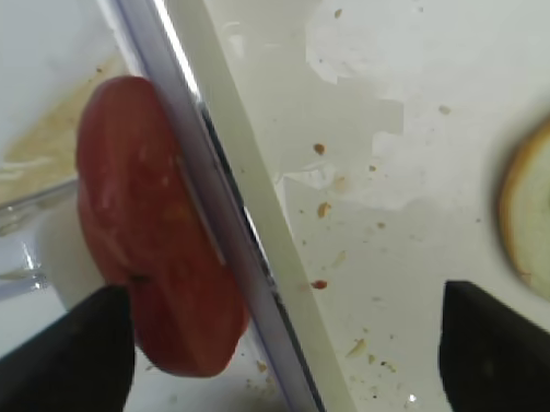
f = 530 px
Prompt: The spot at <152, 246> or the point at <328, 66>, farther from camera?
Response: the point at <328, 66>

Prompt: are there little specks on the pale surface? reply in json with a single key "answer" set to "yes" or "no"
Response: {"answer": "yes"}

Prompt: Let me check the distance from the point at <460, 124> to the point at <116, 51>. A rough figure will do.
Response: 12 centimeters

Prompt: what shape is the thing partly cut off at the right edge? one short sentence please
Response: it looks round, with a curved edge.

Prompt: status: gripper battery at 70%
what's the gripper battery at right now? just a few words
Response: it's at 70%

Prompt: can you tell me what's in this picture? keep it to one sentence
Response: a shiny red piece of what looks like food rests against a metal rim, next to a pale surface scattered with crumbs and a tan-edged item at the right, with dark gripper fingers at the bottom corners.

